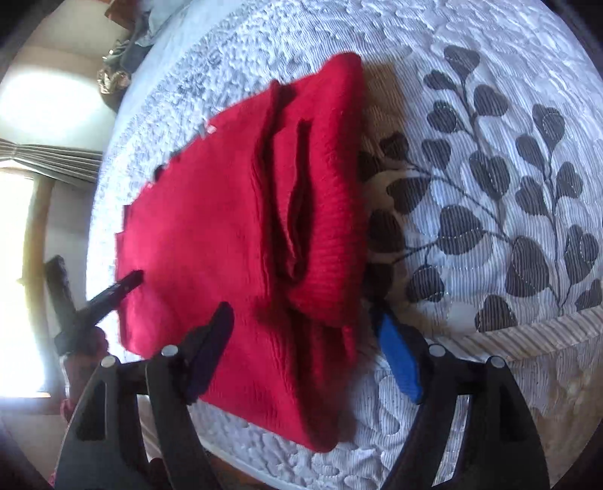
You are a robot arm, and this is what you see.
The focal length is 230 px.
Query: i need the depth for pixel x=266, y=68
Result: 19.1 cm
Query: From the camera's point of view, is pixel x=444, y=81 more than 5 cm away? Answer yes or no.
Result: yes
Query: Could you tell me how far apart pixel x=266, y=68 and pixel x=426, y=80 really are?
Result: 17.3 cm
Query: How far into the scene is pixel x=281, y=415, counting from the camera?
Result: 11.7 cm
